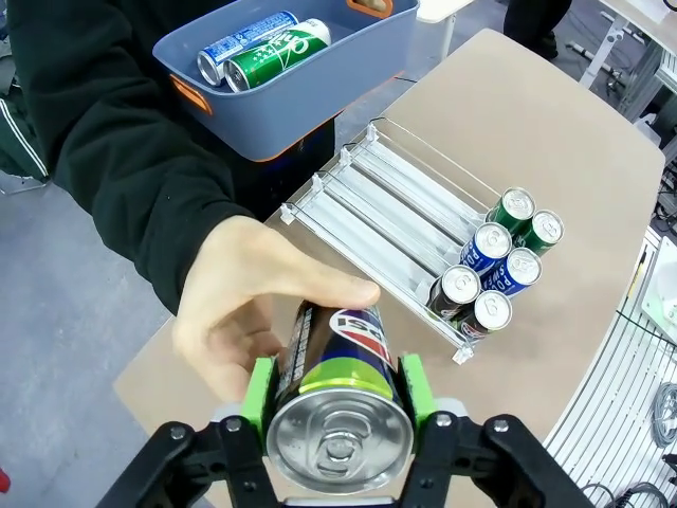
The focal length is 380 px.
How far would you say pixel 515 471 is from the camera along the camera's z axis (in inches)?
3.25

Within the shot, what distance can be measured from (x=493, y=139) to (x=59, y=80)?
0.730 metres

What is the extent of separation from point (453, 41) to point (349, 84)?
2.174 m

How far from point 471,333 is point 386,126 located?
0.426m

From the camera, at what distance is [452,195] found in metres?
0.648

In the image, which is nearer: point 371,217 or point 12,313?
point 371,217

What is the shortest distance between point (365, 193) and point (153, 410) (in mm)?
512

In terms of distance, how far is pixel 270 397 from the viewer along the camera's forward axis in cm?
12.8

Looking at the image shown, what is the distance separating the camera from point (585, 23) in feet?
7.416

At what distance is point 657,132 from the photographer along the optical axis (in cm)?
148.2

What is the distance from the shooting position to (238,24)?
1.341 feet

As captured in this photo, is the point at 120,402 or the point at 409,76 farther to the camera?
the point at 409,76

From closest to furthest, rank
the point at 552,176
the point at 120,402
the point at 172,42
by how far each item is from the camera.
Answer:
1. the point at 172,42
2. the point at 552,176
3. the point at 120,402

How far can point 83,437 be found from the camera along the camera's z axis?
4.141 feet

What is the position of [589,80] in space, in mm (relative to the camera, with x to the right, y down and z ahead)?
(1212, -849, 1420)

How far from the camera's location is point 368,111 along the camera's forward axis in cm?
185.7

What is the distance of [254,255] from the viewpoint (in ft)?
0.675

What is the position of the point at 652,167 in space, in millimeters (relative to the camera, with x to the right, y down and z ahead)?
(760, -216, 682)

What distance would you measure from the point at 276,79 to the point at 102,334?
1.582 metres

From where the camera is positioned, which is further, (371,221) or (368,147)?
(368,147)

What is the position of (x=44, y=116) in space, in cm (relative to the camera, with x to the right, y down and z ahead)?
(-30.8, -14.6, 29.2)

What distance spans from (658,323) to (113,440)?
6.293ft

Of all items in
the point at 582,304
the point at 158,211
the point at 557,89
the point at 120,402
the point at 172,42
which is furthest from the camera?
the point at 120,402
